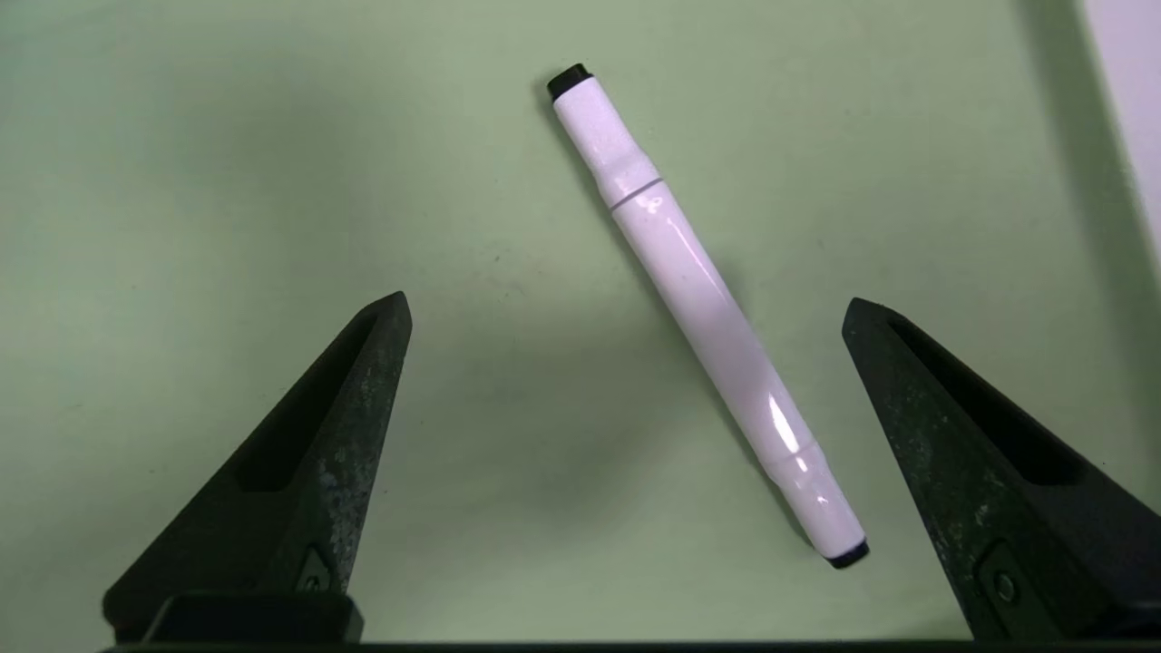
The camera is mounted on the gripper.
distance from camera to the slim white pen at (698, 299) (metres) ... 0.151
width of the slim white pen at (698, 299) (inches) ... 0.6
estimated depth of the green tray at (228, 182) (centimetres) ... 16.1
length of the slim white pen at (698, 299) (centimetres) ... 15.0
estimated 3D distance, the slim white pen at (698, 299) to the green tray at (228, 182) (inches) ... 5.2
